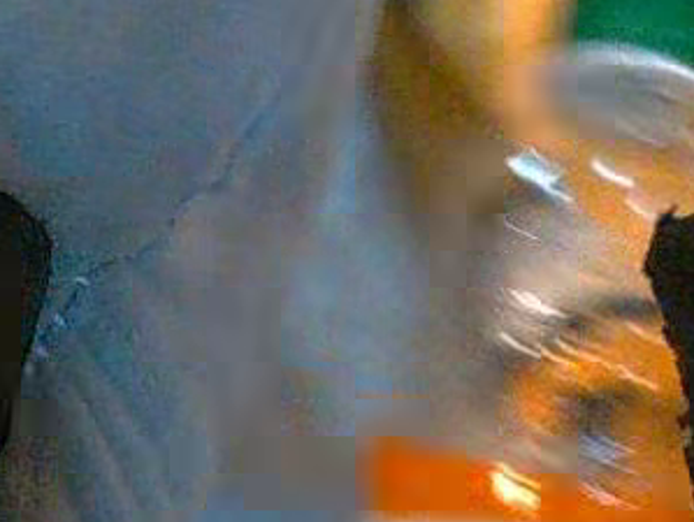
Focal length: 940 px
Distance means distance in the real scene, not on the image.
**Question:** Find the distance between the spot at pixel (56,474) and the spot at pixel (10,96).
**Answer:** approximately 1.7 inches

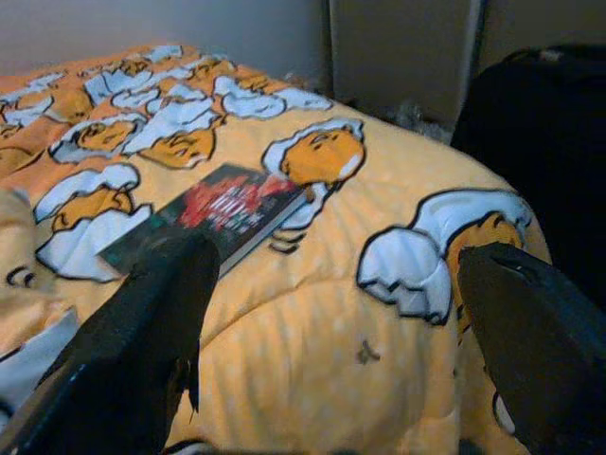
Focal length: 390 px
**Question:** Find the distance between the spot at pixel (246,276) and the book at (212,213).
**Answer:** approximately 4.0 inches

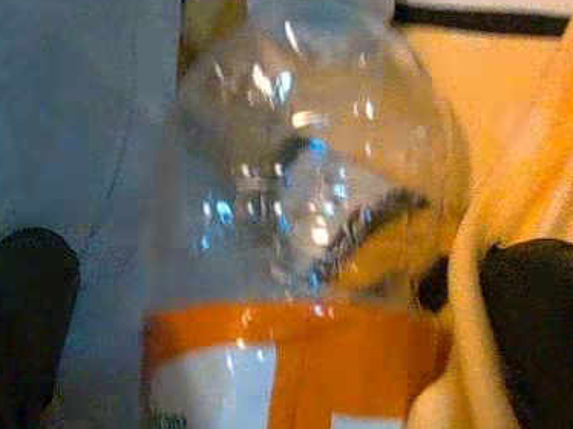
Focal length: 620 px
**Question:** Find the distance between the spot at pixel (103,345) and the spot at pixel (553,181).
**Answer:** approximately 3.4 inches

